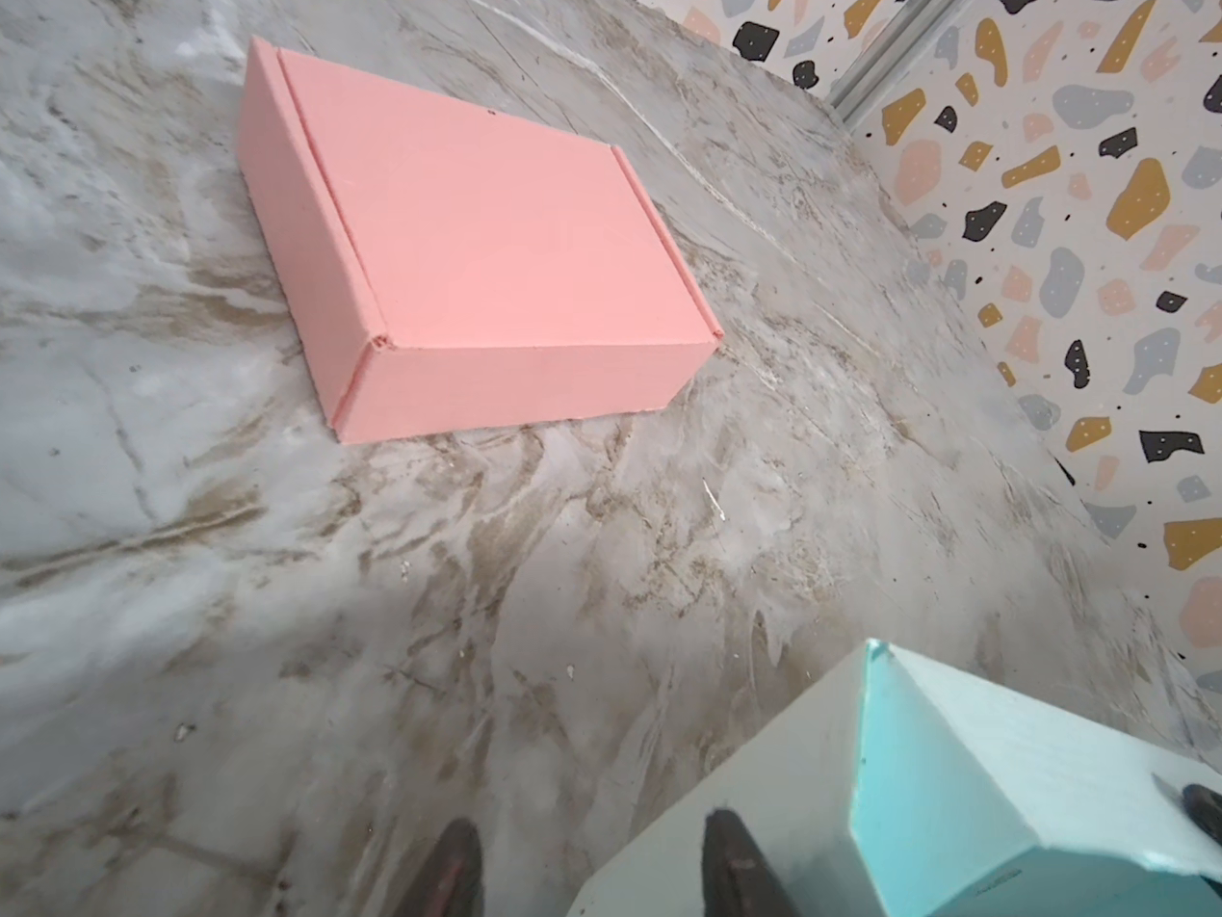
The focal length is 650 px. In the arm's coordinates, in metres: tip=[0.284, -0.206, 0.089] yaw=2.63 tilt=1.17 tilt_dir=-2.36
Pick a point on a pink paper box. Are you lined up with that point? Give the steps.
Pink paper box: pixel (491, 293)
Going straight down, the gripper lands at: (395, 914)
Gap right in the picture ≈ -0.012 m (measured parallel to the ground, though from here the point appears right of the landing spot)
Gap up in the picture ≈ 0.148 m
Picture right, in the arm's axes = (cos(yaw), sin(yaw)) = (cos(2.63), sin(2.63)) = (-0.872, 0.490)
Picture up, in the arm's axes = (-sin(yaw), cos(yaw)) = (-0.490, -0.872)
Move = gap right * picture right + gap up * picture up = -0.012 * (-0.872, 0.490) + 0.148 * (-0.490, -0.872) = (-0.062, -0.135) m
New position = tip + move = (0.284, -0.206) + (-0.062, -0.135) = (0.222, -0.341) m
Length of the move = sqrt((-0.062)^2 + (-0.135)^2) = 0.149 m
Lined up (within 0.02 m)? 0.149 >= 0.02, so no
